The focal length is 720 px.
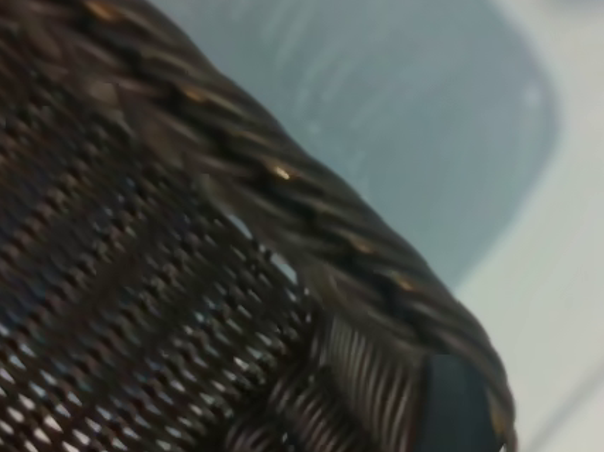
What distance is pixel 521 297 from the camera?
0.995 ft

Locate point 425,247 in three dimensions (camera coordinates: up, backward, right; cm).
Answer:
(-0.9, -30.2, 5.1)

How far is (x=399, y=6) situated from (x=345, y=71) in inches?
1.34

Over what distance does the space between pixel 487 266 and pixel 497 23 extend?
10.0cm

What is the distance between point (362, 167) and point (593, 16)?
112 millimetres

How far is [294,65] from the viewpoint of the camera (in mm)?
292

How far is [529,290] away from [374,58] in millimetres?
116

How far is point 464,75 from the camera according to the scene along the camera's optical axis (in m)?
0.291

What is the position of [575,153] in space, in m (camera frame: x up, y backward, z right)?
(0.030, -0.295, 0.112)

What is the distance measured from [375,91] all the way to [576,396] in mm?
152

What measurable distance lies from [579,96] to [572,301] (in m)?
0.085

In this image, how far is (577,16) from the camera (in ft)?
0.943

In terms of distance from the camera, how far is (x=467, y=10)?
28.8 centimetres

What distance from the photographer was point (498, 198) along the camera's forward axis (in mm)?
299

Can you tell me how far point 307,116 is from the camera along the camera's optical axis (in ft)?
0.972

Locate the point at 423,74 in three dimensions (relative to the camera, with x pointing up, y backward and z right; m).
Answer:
(0.062, -0.291, 0.050)

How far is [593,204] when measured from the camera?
0.297 meters

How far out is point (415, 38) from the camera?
290mm
